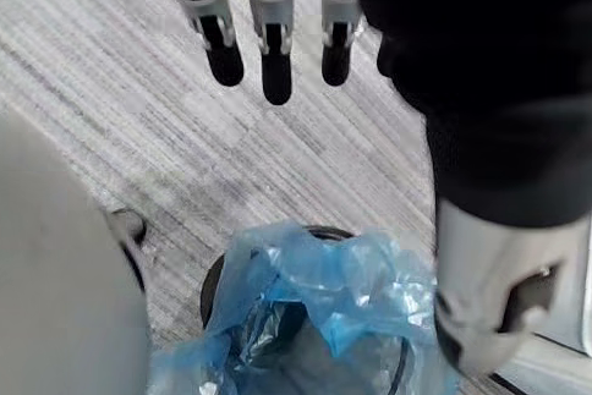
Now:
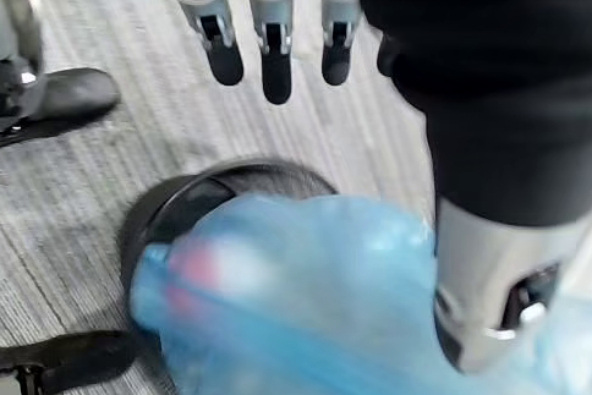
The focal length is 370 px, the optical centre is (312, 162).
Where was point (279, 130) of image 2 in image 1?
[286, 183]
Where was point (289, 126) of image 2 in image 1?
[293, 175]
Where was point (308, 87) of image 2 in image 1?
[295, 134]
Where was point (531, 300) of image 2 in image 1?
on the gripper
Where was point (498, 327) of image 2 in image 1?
on the gripper
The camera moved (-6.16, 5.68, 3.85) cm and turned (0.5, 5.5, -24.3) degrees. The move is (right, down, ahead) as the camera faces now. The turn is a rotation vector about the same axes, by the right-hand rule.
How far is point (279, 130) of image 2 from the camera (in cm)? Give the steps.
In image 1: (286, 183)
Lens distortion: small
Corrected for the turn = (286, 183) rotated by (-0.5, -5.5, 24.3) degrees = (244, 166)
Disparity in y = 166 − 130 = 36 px
Pixels from centre = 166 − 162 = 4 px
Depth = (focal length × move down − pixels from centre × move ahead) ÷ disparity = (370 × 5.68 − 4 × 3.85) ÷ 36 = (2101.6 − 15.4) ÷ 36 = 2086.2 ÷ 36 = 57.9 cm
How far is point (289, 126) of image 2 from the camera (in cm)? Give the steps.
In image 1: (293, 175)
Lens distortion: small
Corrected for the turn = (293, 175) rotated by (-0.5, -5.5, 24.3) degrees = (254, 162)
Disparity in y = 162 − 126 = 36 px
Pixels from centre = 162 − 162 = 0 px
Depth = (focal length × move down − pixels from centre × move ahead) ÷ disparity = (370 × 5.68 − 0 × 3.85) ÷ 36 = (2101.6 − 0) ÷ 36 = 2101.6 ÷ 36 = 58.4 cm
